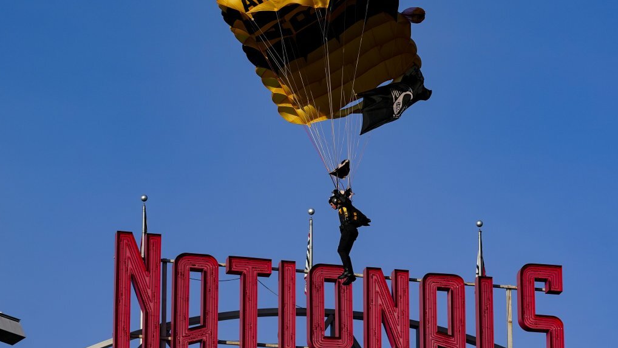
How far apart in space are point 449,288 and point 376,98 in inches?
251

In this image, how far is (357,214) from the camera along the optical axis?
5880 centimetres

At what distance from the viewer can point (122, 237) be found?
60259 mm

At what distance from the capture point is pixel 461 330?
62591mm

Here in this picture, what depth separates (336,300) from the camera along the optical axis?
61.7 m

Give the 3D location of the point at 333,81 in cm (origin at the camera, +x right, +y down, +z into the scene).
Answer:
(77, -287, 6347)

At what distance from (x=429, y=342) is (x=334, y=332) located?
2.98m

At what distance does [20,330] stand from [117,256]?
3742mm

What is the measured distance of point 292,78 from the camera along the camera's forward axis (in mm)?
63081

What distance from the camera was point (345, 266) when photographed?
60516 mm

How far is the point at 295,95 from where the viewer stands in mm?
63454

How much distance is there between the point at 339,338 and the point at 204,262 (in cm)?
464

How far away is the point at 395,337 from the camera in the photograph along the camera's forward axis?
62.1 m

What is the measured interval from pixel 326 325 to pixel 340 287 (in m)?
1.23

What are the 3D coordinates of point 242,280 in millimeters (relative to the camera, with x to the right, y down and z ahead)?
(-1990, 3181, 61055)

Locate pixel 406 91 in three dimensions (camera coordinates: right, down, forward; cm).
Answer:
(305, -258, 6375)

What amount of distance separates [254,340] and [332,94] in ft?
27.4

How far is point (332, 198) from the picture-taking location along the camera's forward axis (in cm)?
5853
